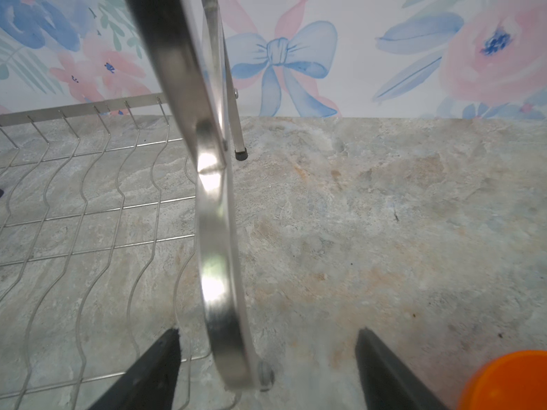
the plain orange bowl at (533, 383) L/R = right
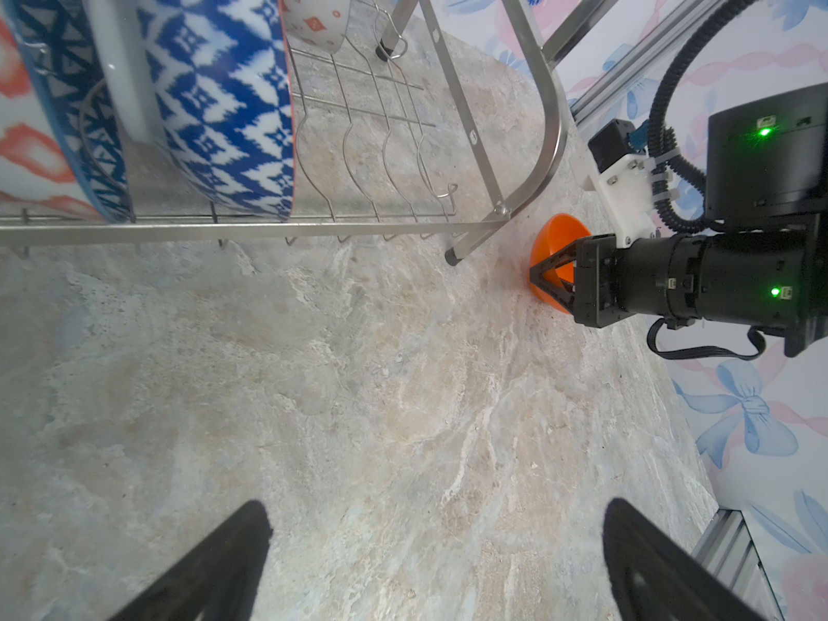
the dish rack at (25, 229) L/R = left
